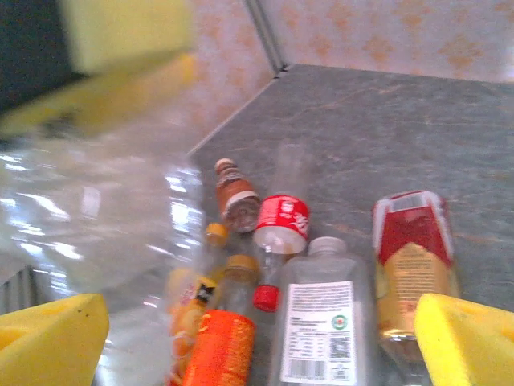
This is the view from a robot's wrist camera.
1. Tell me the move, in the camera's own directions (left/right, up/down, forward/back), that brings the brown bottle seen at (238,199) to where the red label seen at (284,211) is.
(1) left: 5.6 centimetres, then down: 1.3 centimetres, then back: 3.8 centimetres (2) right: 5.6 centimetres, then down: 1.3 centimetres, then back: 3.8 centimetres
2
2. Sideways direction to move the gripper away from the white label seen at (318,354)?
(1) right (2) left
2
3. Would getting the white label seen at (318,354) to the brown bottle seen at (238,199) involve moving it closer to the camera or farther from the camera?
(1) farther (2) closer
1
